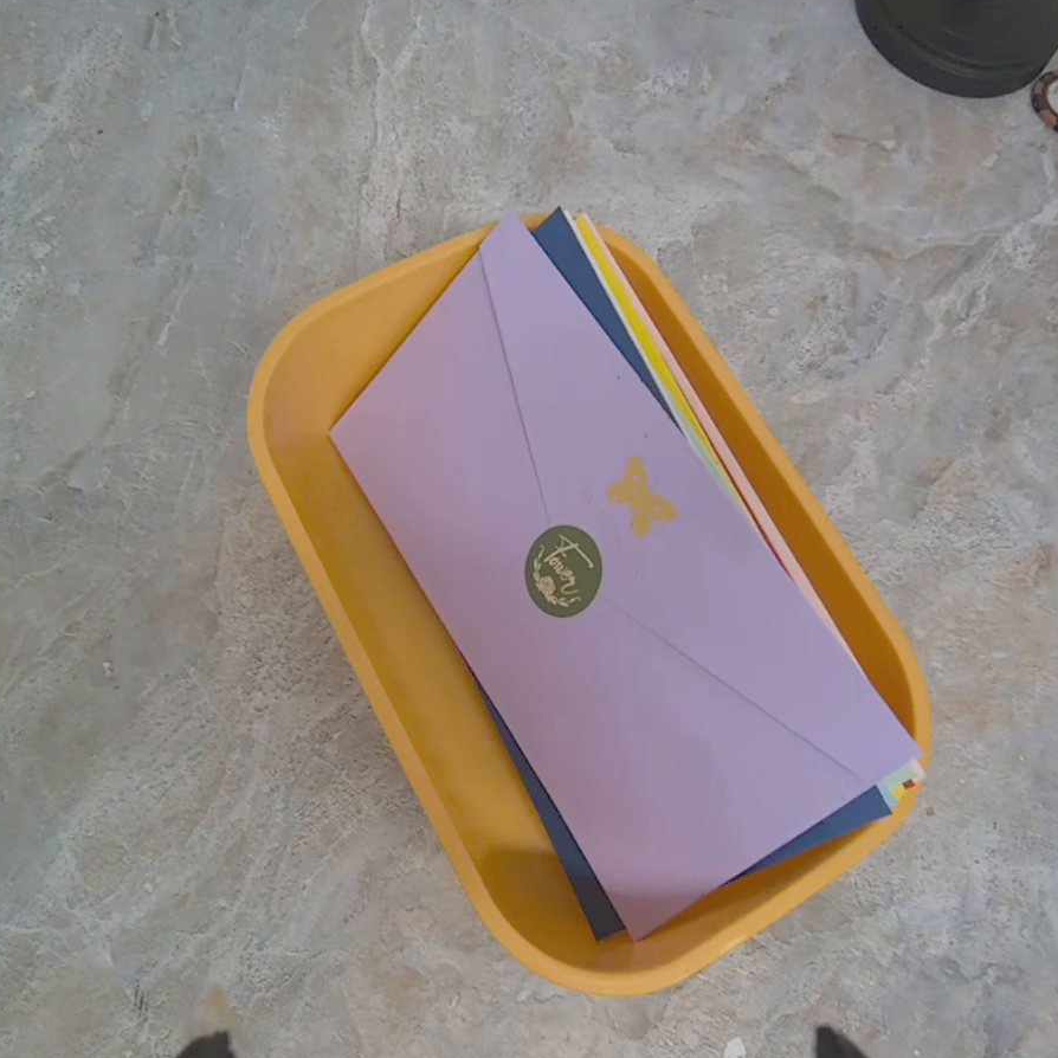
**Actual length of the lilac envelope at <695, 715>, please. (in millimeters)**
roughly 210 millimetres

